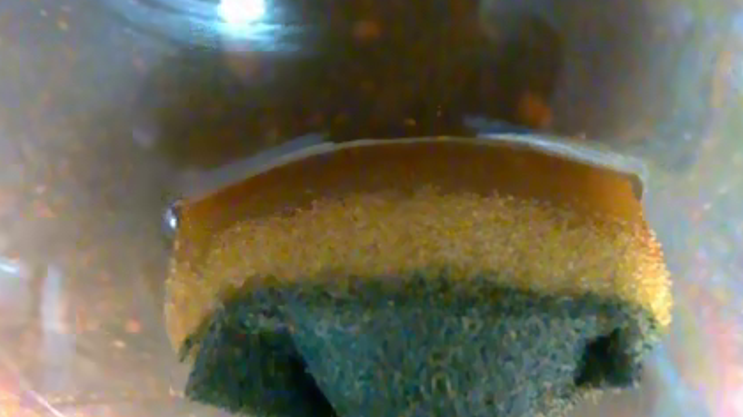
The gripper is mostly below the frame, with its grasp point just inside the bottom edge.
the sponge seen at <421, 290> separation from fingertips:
42mm
